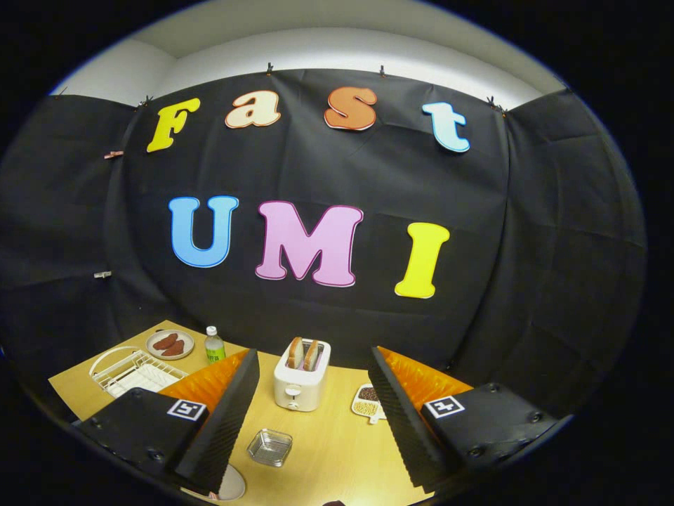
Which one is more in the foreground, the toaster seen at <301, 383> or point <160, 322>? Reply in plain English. Between the toaster seen at <301, 383> and point <160, 322>, the one closer to the camera is the toaster seen at <301, 383>.
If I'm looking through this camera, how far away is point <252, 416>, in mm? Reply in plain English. The estimated depth of point <252, 416> from the camera is 412 millimeters.
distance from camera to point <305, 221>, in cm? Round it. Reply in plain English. In this image, the depth of point <305, 221> is roughly 74 centimeters.
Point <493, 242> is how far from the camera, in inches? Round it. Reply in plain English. Relative to the camera, point <493, 242> sits at a depth of 29 inches.
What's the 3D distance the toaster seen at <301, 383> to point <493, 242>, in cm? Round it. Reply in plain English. From the toaster seen at <301, 383> to point <493, 242> it is 85 centimeters.
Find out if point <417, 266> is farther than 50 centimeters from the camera Yes
